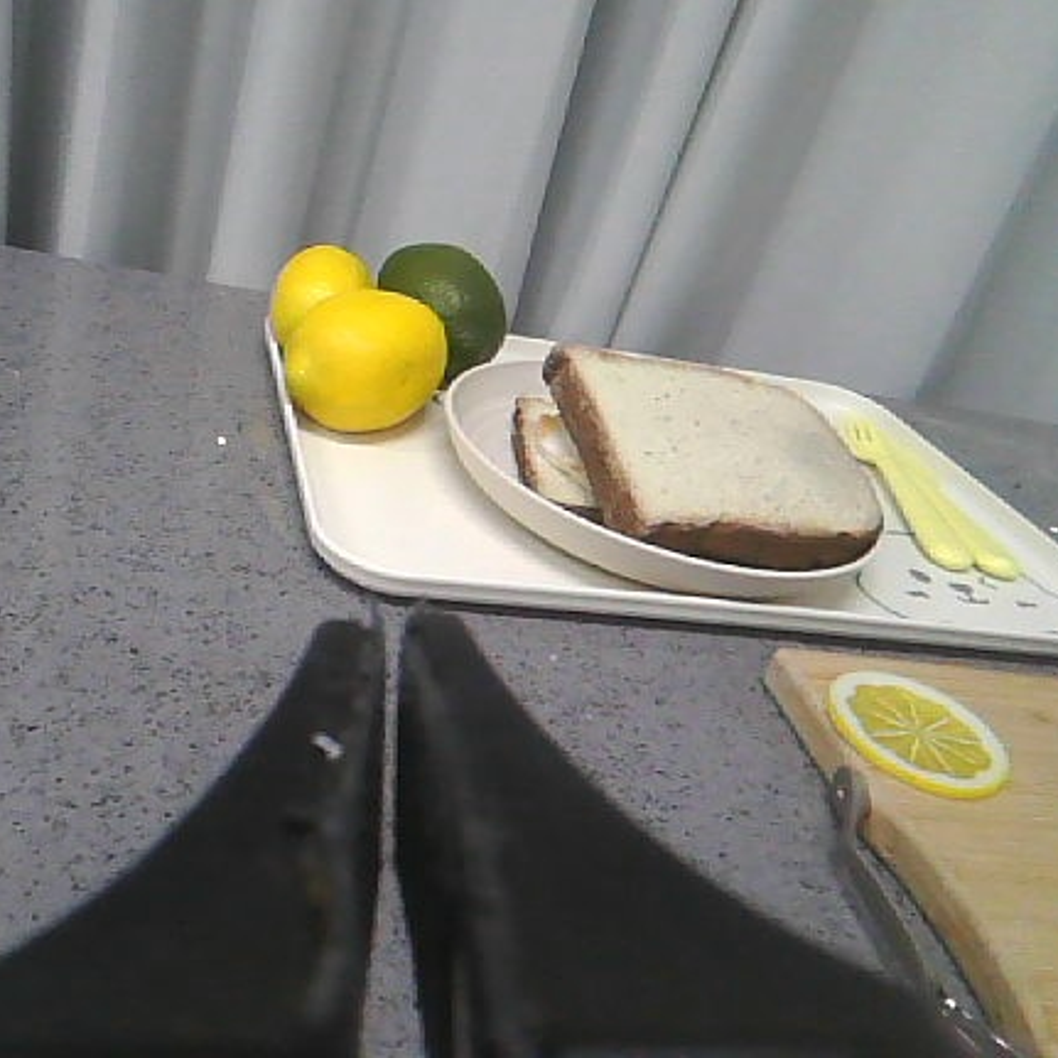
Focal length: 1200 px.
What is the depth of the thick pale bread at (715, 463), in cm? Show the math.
Real size ≈ 13.7 cm
Opposite edges: (568, 431), (875, 499)
Size in pixels = sqrt((875 - 568)^2 + (499 - 431)^2) = 314 px
Depth = focal length * real size / size in pixels = 1200 * 13.7 / 314 = 52.4 cm
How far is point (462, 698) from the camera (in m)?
0.10
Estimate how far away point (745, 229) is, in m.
0.76
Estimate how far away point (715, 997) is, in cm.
6.0
